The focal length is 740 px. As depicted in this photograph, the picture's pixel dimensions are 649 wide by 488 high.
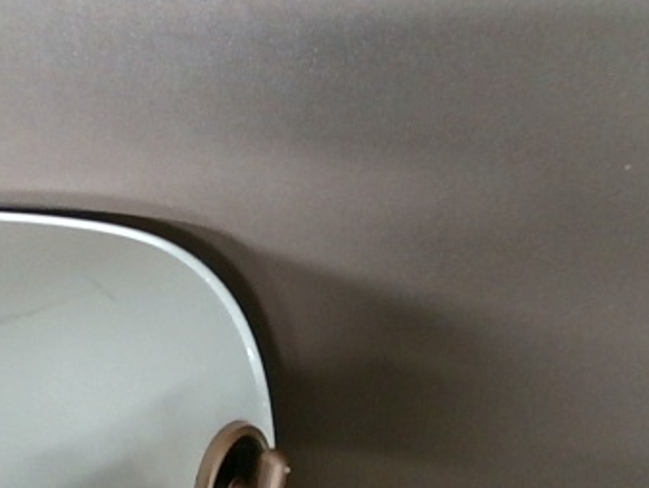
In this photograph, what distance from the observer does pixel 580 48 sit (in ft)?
0.589

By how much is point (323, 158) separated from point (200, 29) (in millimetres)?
53

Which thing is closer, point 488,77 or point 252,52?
point 488,77

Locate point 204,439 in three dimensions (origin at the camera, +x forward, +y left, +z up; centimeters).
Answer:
(18.9, 3.2, -5.1)

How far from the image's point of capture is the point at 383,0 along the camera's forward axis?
196mm

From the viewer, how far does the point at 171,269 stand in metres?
0.210

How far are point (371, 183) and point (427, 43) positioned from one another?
3.9 cm

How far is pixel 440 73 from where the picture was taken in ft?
0.636

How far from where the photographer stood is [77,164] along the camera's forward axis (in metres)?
0.249

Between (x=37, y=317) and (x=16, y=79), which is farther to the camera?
(x=16, y=79)

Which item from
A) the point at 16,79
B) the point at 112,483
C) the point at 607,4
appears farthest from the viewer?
the point at 16,79

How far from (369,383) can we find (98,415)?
90 mm

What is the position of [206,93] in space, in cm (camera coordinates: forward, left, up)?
(22.3, 3.5, 4.4)

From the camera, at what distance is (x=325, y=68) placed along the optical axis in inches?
8.10

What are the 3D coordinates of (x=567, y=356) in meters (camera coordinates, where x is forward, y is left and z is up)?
(0.196, -0.063, -0.030)

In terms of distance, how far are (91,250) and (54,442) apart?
7.1cm

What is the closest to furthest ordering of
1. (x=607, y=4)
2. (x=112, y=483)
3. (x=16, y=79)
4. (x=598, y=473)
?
1. (x=112, y=483)
2. (x=607, y=4)
3. (x=598, y=473)
4. (x=16, y=79)

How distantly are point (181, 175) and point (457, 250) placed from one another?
9.0 cm

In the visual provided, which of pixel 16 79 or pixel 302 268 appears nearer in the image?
pixel 302 268

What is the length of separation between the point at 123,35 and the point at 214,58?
0.110 ft

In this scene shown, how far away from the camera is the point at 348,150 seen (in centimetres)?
20.8

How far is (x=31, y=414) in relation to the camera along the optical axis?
0.481 feet

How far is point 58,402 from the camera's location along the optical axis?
0.503ft
